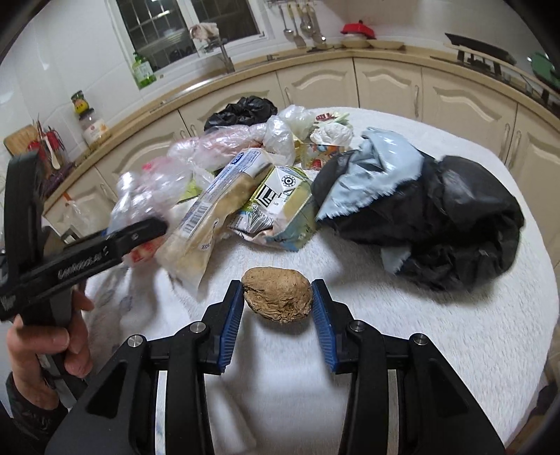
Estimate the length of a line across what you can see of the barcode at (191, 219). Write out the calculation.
Real size ≈ 3.0 cm
Endpoints: (182, 234), (204, 202)
Size in pixels = √((204 - 182)² + (234 - 202)²) = 39 px
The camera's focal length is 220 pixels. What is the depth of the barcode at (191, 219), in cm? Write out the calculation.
Distance from the camera = focal length · real size / size in pixels = 220 · 3.0 / 39 = 16.9 cm
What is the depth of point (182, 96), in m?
0.646
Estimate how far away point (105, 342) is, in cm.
13.7
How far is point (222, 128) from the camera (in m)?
0.233
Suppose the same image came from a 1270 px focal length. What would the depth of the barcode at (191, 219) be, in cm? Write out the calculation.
Distance from the camera = focal length · real size / size in pixels = 1270 · 3.0 / 39 = 97.7 cm
